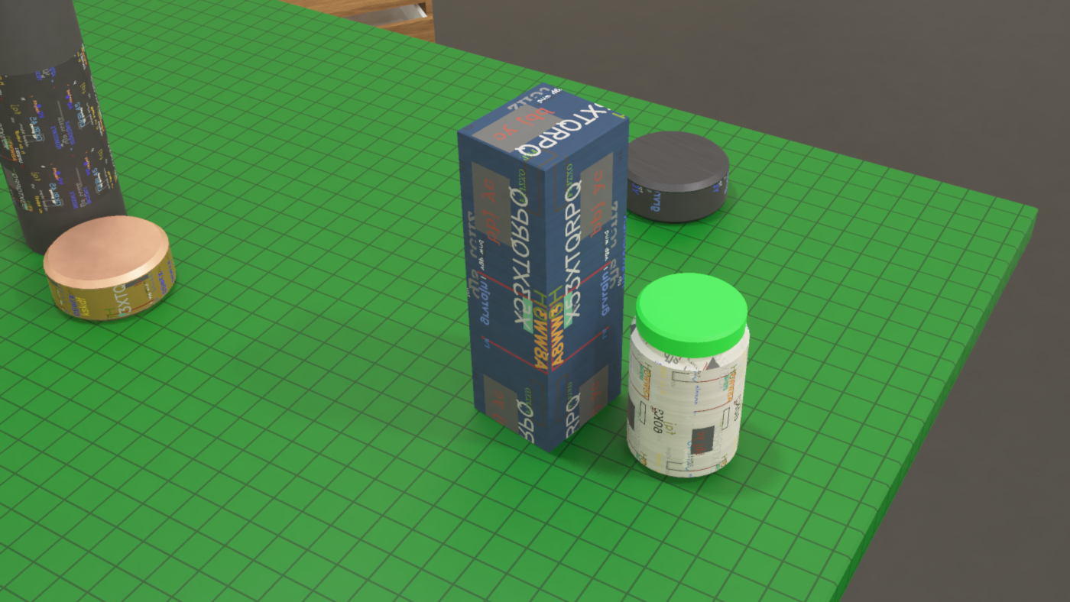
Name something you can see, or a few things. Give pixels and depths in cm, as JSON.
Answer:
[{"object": "can", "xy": [676, 177], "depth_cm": 96.2}, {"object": "box", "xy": [545, 260], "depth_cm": 69.7}]

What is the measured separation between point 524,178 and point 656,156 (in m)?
0.328

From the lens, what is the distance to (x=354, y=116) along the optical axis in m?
1.111

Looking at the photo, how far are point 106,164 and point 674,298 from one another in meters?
0.455

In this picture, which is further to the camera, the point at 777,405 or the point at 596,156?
the point at 777,405

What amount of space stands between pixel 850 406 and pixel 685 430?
0.449 feet

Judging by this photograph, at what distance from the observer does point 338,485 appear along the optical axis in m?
0.769

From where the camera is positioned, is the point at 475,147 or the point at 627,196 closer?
the point at 475,147

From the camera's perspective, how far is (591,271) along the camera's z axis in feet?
2.422

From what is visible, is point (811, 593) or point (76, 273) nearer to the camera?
point (811, 593)

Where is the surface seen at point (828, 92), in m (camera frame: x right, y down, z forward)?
(0.666, -0.472, 2.943)

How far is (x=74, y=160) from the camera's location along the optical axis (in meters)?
0.914

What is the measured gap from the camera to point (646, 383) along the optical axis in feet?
2.399

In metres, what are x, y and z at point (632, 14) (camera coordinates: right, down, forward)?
(0.245, -0.721, 3.273)

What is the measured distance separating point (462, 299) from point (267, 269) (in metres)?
0.148

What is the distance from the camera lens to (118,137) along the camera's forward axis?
109.0cm

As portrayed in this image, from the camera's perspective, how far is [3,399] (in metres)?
0.834

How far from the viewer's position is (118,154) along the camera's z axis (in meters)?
1.068
